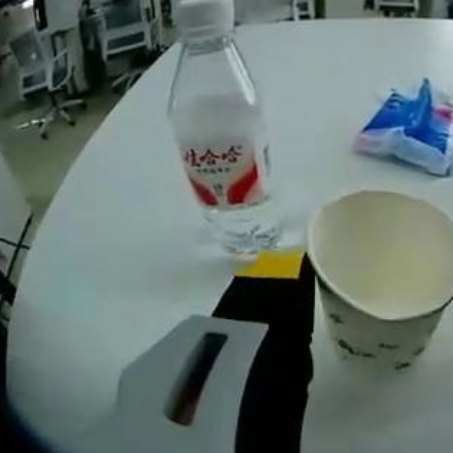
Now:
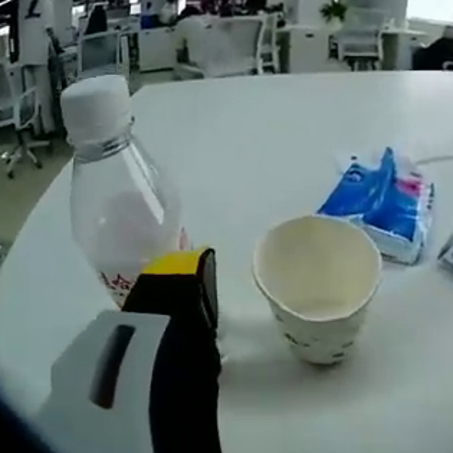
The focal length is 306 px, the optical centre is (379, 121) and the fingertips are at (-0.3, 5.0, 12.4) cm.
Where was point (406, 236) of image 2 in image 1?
[438, 149]
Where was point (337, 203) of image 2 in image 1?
[378, 124]
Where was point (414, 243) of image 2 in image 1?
[446, 158]
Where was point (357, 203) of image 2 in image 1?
[397, 123]
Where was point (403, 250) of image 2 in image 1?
[435, 162]
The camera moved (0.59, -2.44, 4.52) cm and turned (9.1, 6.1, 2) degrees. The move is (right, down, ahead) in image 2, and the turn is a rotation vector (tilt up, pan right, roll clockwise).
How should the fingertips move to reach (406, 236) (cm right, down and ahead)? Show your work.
Same point in image 1: (438, 149)
Lens distortion: too large to triangulate
Depth by eye ≈ 26.5 cm
Right of the camera ≈ 2.5 cm
Down from the camera ≈ 10.5 cm
From the fingertips = (right, down, depth) - fingertips = (2.5, 10.5, 26.5) - (-0.3, 5.0, 12.4) = (2.8, 5.5, 14.1) cm
Between the fingers? no
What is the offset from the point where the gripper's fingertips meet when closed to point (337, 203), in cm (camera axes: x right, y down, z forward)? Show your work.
Same point in image 1: (378, 124)
Lens distortion: too large to triangulate
Depth by eye ≈ 31.2 cm
Right of the camera ≈ -4.4 cm
Down from the camera ≈ 8.6 cm
From the fingertips = (right, down, depth) - fingertips = (-4.4, 8.6, 31.2) - (-0.3, 5.0, 12.4) = (-4.1, 3.6, 18.8) cm
Between the fingers? no
